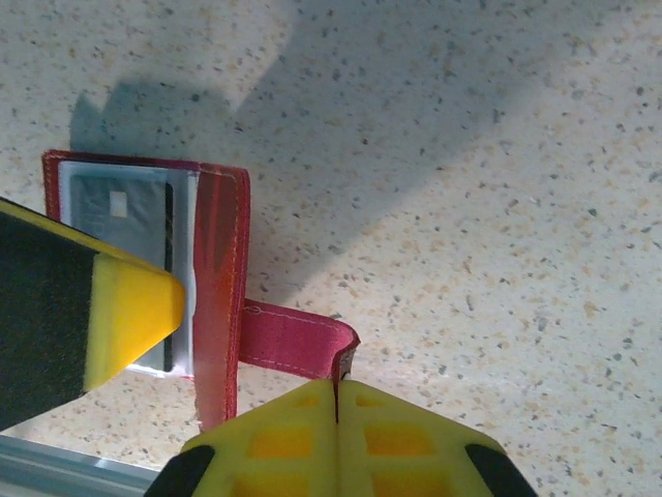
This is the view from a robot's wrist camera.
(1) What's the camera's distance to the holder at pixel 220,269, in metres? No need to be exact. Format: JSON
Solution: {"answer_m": 0.17}
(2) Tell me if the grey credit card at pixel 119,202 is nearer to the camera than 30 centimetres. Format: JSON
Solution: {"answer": true}
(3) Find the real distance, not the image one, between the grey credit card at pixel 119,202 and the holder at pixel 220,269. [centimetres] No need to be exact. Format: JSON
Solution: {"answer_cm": 6}
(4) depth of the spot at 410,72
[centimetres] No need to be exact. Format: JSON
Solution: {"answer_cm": 15}
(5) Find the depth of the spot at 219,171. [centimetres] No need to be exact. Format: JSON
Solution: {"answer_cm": 17}
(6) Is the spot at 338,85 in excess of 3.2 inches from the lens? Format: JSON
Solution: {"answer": true}
